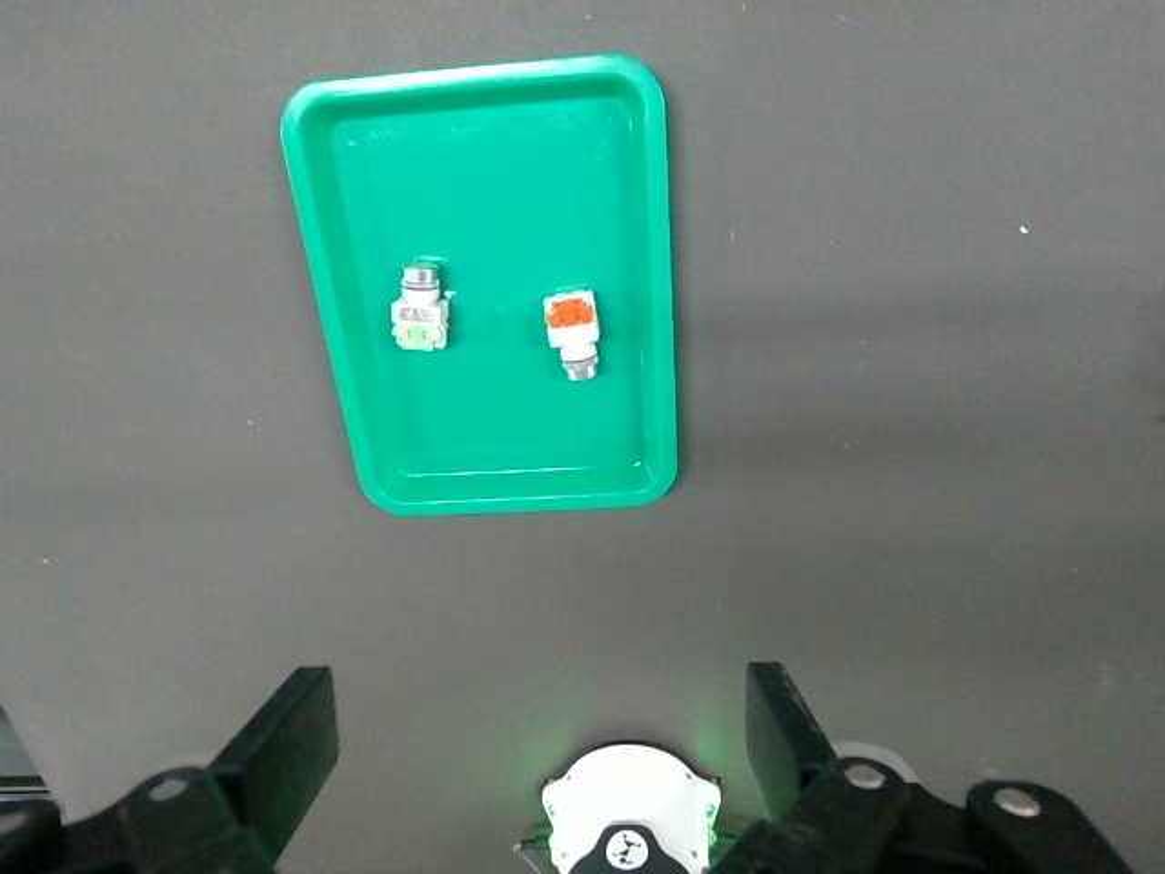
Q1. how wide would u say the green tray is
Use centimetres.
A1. 26.4

